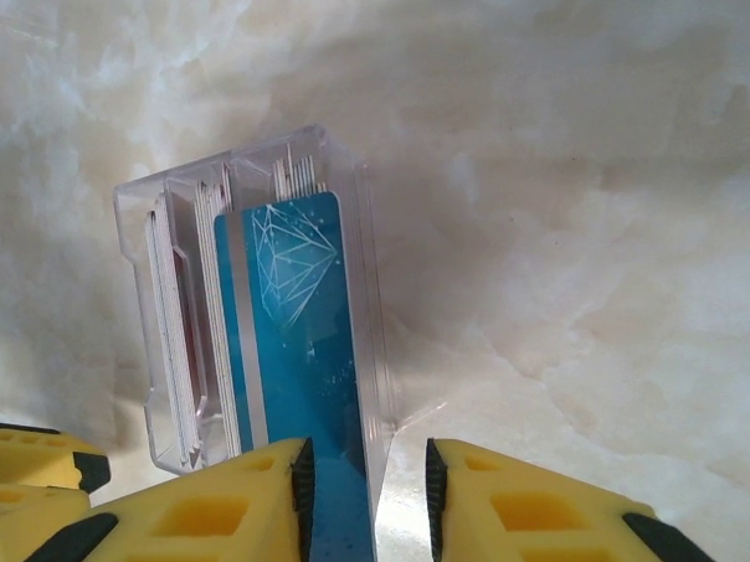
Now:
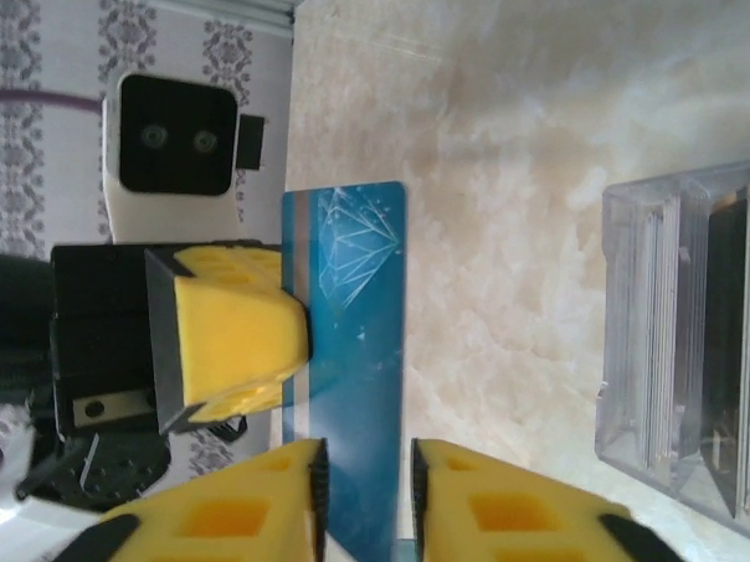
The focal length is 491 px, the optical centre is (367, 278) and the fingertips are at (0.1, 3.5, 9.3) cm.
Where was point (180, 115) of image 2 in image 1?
out of view
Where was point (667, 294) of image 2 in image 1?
[170, 292]
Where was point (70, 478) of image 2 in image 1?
out of view
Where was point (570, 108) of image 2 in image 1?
[106, 100]
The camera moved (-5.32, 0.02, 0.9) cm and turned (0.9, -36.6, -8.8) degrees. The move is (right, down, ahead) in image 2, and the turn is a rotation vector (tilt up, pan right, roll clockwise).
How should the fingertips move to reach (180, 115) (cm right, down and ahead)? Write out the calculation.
Same point in image 1: out of view, so can't triangulate
Estimated depth ≈ 17.5 cm
Right of the camera = (x - centre x) × depth / focal length = (180 - 367) × 17.5 / 491 = -6.7 cm
Down from the camera = (y - centre y) × depth / focal length = (115 - 278) × 17.5 / 491 = -5.8 cm
Offset = (right, down, depth) - fingertips = (-6.7, -5.8, 17.5) - (0.1, 3.5, 9.3) = (-6.8, -9.3, 8.2) cm
Between the fingers? no
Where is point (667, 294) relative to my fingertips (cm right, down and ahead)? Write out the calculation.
Same point in image 1: (170, 292)
Lens distortion: small
Without the rotation = (170, 292) rotated by (-0.9, 36.6, 8.8) degrees = (494, 294)
Disparity in x = 494 - 667 = -173 px
Pixels from centre = 494 - 367 = 127 px
Depth = (focal length × move right - pixels from centre × move ahead) / disparity = (491 × (-5.32) - 127 × 0.9) / (-173) = (-2612.12 - 114.3) / (-173) = -2726.42 / (-173) = 15.8 cm
Right of the camera = (x - centre x) × depth / focal length = (667 - 367) × 15.8 / 491 = 9.7 cm
Down from the camera = (y - centre y) × depth / focal length = (294 - 278) × 15.8 / 491 = 0.5 cm
Offset = (right, down, depth) - fingertips = (9.7, 0.5, 15.8) - (0.1, 3.5, 9.3) = (9.6, -3.0, 6.5) cm
Between the fingers? no
